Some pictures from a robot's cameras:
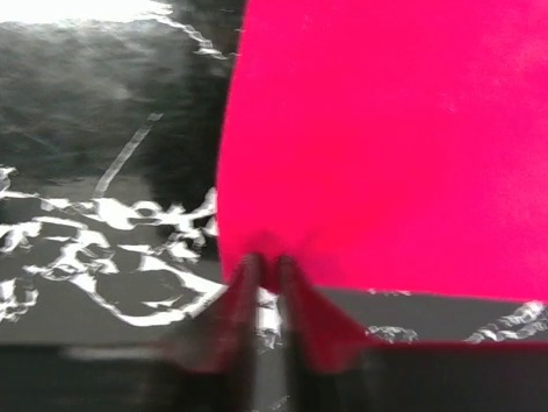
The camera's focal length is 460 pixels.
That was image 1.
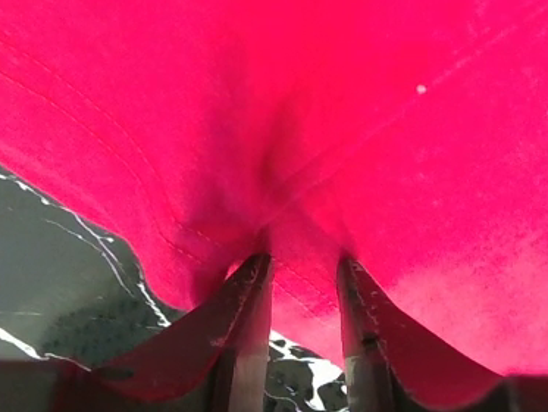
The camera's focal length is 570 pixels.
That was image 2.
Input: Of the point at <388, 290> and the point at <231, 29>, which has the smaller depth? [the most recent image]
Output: the point at <231, 29>
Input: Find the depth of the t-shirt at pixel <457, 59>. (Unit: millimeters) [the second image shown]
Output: approx. 110 mm
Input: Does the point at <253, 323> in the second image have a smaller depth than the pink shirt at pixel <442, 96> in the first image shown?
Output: yes
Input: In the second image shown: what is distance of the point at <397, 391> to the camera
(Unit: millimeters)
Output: approx. 66 mm
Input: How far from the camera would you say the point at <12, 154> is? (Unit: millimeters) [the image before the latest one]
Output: approx. 128 mm
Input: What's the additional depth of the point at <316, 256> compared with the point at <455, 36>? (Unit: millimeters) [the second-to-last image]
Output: approx. 24 mm
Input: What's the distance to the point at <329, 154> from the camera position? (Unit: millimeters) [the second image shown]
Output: approx. 130 mm
